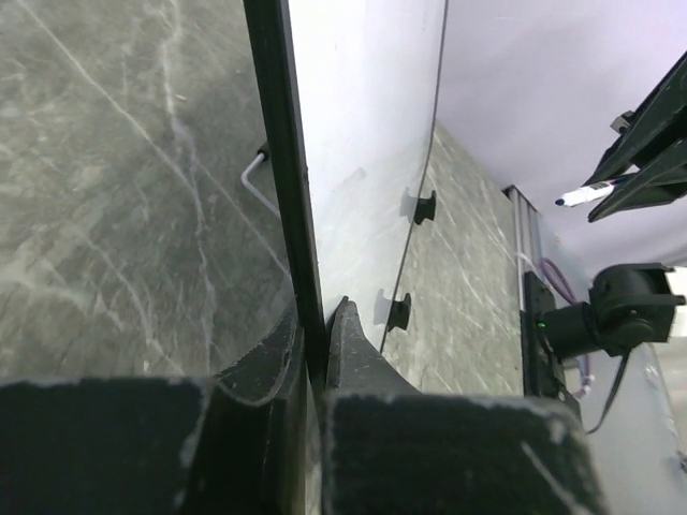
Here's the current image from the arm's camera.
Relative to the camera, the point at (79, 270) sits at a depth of 21.4 cm.
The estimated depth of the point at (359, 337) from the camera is 11.0 cm.
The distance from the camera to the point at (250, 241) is 29.5 cm.
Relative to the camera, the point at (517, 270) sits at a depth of 59.5 cm.
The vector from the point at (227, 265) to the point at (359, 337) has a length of 18.4 cm.
